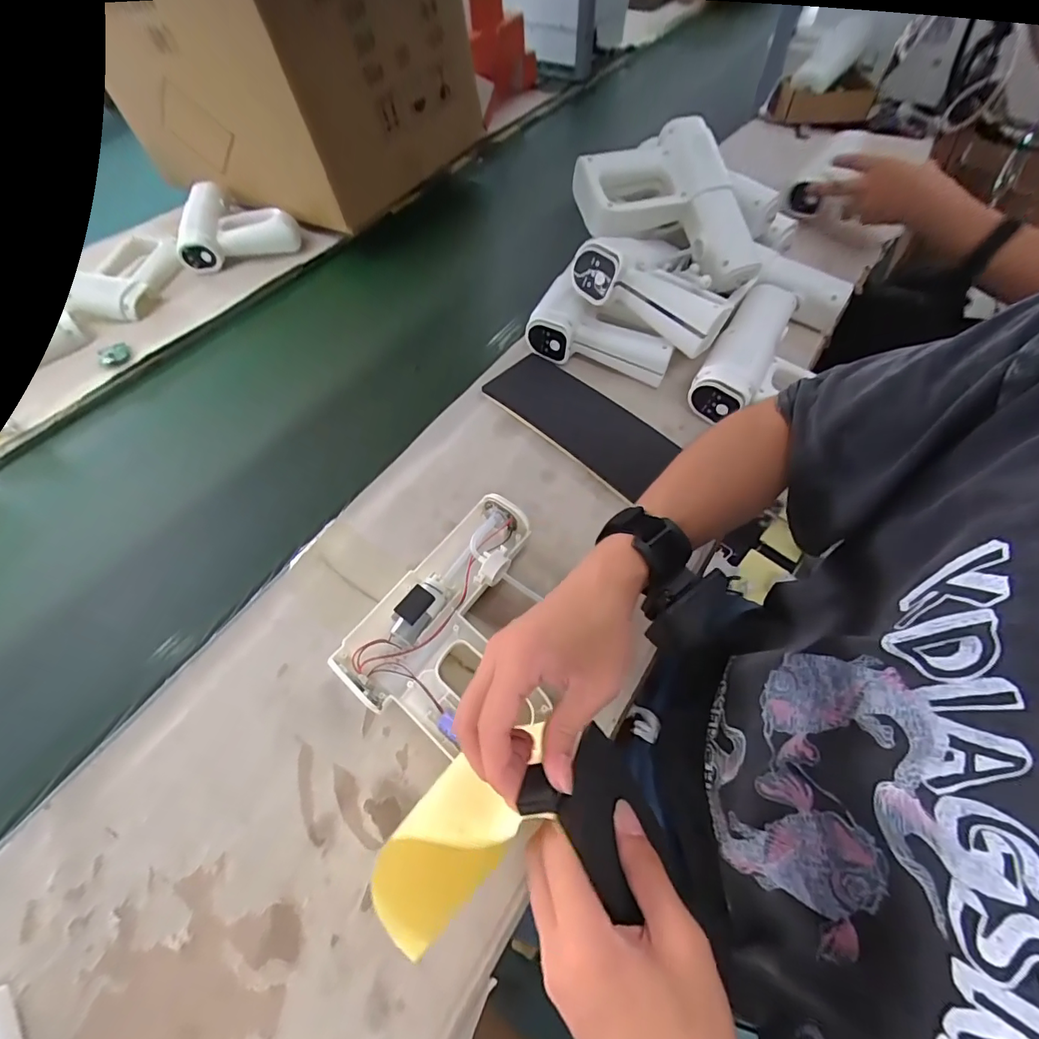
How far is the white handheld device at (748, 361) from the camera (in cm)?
58.9
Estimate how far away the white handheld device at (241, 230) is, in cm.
78.3
